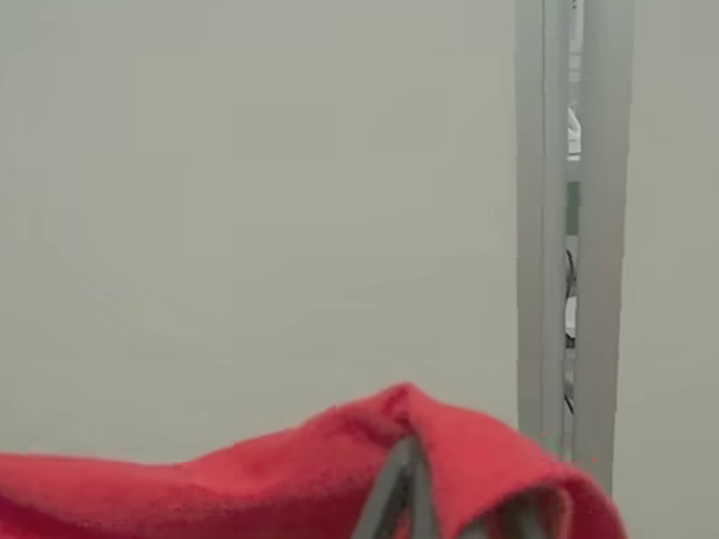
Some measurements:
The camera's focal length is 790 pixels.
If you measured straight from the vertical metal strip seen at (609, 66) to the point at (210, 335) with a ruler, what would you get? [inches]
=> 14.6 inches
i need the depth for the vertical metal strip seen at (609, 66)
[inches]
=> 20.9 inches
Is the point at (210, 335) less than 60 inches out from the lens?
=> yes
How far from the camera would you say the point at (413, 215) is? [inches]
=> 23.2 inches
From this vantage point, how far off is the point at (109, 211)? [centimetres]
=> 68.0 centimetres
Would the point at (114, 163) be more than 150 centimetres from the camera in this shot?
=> no
